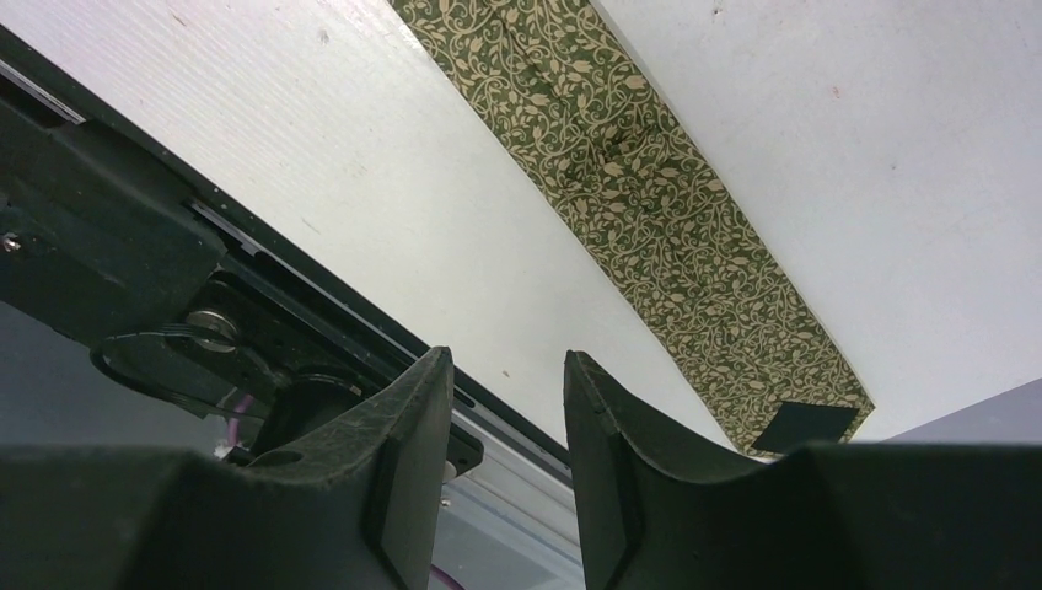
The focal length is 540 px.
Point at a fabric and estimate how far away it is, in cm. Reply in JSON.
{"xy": [533, 60], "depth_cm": 20.9}
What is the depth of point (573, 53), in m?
0.204
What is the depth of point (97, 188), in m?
0.258
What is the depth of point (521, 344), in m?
0.298
